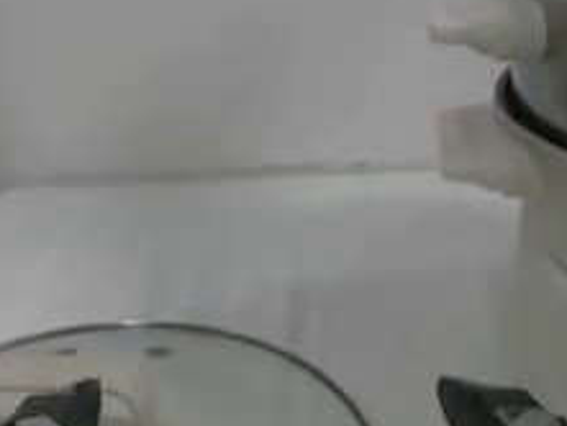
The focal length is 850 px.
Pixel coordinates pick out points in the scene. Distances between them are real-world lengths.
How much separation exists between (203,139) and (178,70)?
0.210 ft

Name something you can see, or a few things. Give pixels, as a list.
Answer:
- lid (170, 388)

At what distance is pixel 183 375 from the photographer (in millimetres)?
451

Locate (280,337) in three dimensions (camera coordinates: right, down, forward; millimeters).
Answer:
(-2, 72, 494)

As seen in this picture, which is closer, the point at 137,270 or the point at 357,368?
the point at 357,368

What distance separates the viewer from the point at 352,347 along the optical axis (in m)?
0.482

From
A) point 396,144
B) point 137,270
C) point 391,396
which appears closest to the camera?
point 391,396

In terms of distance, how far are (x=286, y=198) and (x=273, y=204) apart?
1.2cm

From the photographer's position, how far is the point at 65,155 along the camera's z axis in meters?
0.741

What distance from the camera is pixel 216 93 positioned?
2.334 feet

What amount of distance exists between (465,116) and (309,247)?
214 millimetres

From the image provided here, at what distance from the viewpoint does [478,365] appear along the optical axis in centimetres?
45.8

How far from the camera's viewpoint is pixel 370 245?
59.8 cm

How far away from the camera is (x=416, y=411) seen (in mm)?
426

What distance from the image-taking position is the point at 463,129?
1.307 ft

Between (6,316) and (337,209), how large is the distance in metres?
0.262

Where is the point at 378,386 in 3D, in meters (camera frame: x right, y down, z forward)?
(0.049, 0.090, 0.447)
